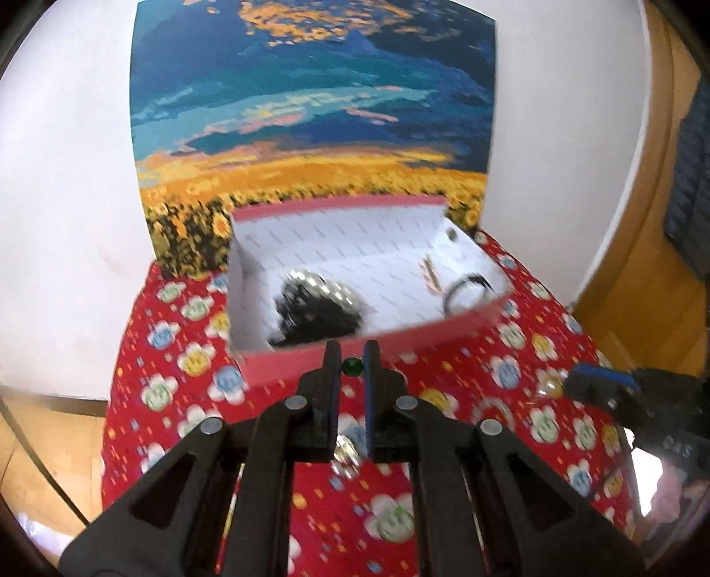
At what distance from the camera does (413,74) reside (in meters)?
0.259

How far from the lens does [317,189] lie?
1.032 feet

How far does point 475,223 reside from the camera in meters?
0.410

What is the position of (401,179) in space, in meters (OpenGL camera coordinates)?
(0.067, 0.136, -0.337)

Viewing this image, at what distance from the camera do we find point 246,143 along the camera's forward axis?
0.259m

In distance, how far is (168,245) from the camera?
29.1cm

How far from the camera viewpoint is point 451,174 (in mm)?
351

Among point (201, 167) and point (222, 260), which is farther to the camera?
point (222, 260)

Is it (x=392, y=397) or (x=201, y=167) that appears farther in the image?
(x=201, y=167)

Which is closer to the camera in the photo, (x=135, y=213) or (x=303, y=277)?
(x=303, y=277)

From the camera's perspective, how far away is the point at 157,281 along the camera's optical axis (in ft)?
1.000

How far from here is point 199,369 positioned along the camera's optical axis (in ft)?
0.706

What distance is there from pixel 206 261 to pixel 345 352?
232mm

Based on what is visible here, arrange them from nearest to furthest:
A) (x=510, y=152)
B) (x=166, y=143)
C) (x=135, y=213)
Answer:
(x=166, y=143) < (x=135, y=213) < (x=510, y=152)

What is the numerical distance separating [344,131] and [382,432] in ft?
1.009

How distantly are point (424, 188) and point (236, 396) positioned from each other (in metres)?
0.337

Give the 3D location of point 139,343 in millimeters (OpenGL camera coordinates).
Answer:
(-229, -66, -225)

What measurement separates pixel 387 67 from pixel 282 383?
0.359 m

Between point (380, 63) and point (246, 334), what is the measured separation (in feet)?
1.104

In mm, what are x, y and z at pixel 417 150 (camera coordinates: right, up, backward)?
(88, 174, -319)

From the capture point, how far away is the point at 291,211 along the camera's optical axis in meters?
0.290

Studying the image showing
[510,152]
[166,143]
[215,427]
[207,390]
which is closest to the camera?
[215,427]

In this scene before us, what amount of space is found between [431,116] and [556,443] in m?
0.397
